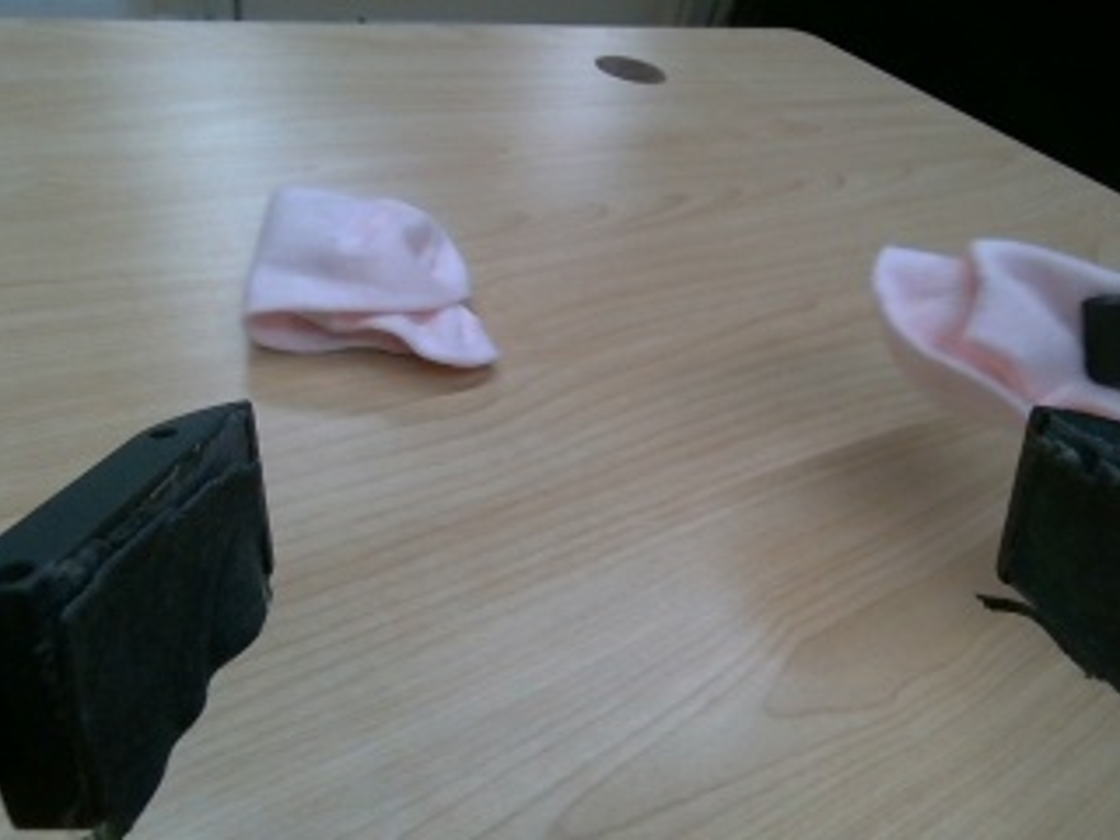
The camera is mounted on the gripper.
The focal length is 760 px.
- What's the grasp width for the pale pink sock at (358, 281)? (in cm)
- approx. 6.9 centimeters
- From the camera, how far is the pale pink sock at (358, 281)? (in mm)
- approx. 237 millimeters
